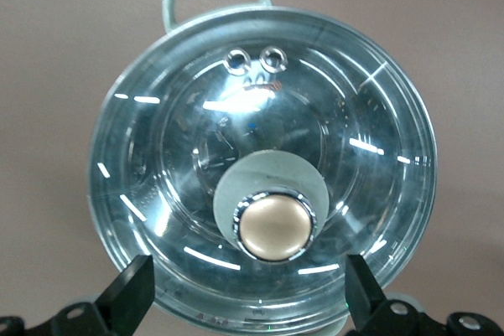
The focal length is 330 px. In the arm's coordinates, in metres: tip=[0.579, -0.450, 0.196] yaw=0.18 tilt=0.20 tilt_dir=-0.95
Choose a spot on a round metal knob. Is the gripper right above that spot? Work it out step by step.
Round metal knob: pixel (274, 224)
Going straight down, the gripper lands at: (249, 248)
Offset right in the picture ~ 0.014 m
Offset up in the picture ~ 0.013 m
Picture right, in the arm's axes = (cos(yaw), sin(yaw)) = (cos(0.18), sin(0.18)) = (0.984, 0.179)
Picture up, in the arm's axes = (-sin(yaw), cos(yaw)) = (-0.179, 0.984)
Move = offset right * picture right + offset up * picture up = 0.014 * (0.984, 0.179) + 0.013 * (-0.179, 0.984) = (0.011, 0.015) m
New position = tip + move = (0.579, -0.450) + (0.011, 0.015) = (0.590, -0.435) m
Distance to move = sqrt(0.011**2 + 0.015**2) = 0.019 m
Lined up (within 0.02 m)? 0.019 < 0.02, so yes
